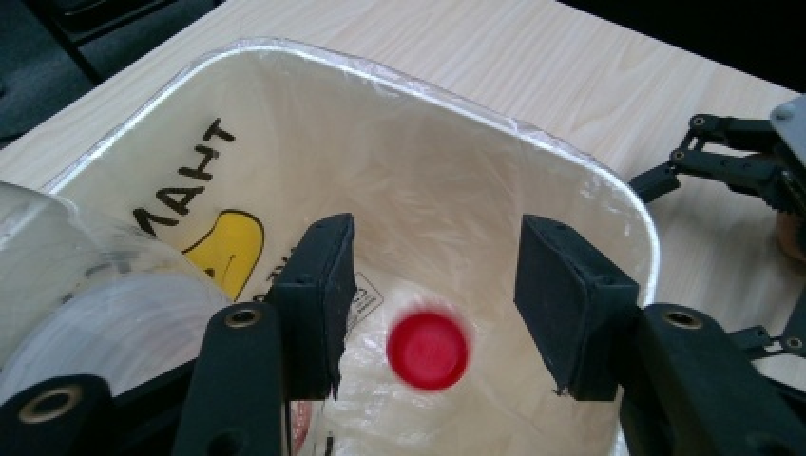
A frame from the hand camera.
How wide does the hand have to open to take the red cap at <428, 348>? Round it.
About 2 inches
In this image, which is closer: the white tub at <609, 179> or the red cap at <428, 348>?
The white tub
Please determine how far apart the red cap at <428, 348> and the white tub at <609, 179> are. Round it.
About 6 inches
